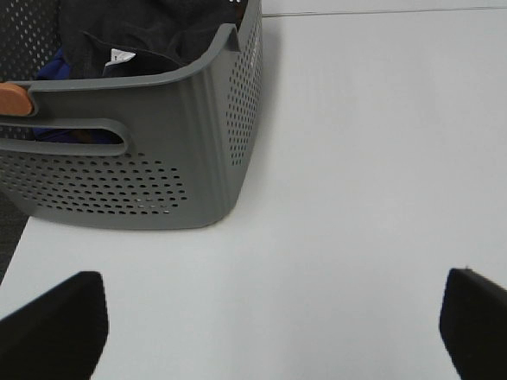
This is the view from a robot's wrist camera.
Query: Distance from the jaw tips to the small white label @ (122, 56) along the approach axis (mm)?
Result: ~352 millimetres
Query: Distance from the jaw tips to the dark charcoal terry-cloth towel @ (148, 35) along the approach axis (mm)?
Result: ~412 millimetres
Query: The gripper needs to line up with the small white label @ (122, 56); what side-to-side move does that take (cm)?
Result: 14.9 centimetres to the left
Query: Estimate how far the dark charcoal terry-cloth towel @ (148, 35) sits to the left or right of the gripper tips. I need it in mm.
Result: 136 millimetres to the left
